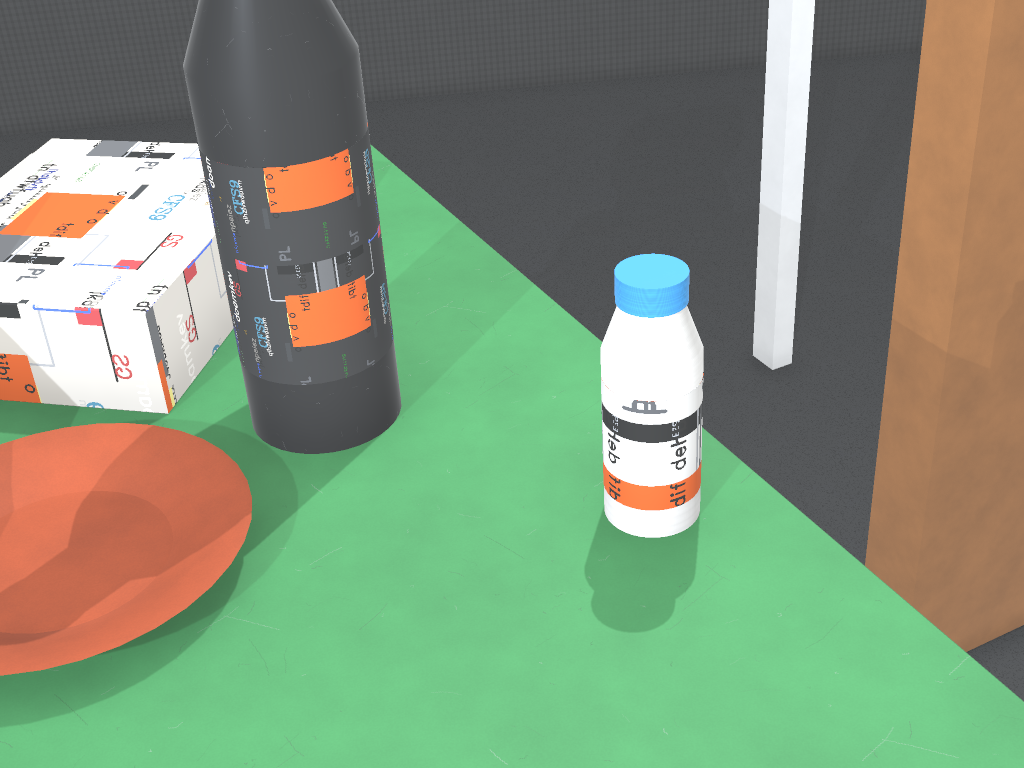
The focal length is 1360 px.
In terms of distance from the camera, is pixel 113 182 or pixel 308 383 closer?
pixel 308 383

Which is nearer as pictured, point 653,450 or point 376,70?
point 653,450

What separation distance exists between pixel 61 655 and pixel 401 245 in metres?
0.385

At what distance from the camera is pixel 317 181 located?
58.5cm

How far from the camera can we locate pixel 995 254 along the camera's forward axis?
1412 millimetres

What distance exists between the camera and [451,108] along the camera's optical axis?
3.476 m

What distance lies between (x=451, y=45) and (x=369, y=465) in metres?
2.989

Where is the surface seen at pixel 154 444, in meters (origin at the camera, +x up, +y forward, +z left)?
(-0.029, 0.646, 0.170)

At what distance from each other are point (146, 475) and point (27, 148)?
303.3cm

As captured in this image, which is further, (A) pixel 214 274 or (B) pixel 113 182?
(B) pixel 113 182

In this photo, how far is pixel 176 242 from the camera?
2.380 feet

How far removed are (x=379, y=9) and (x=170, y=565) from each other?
3026 mm

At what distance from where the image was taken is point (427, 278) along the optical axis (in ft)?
2.636

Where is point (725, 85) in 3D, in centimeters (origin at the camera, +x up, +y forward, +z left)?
(77.1, 350.3, -55.2)

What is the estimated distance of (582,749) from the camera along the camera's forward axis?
49.2 cm

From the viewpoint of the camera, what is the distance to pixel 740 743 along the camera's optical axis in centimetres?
49.0

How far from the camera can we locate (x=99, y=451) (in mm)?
647
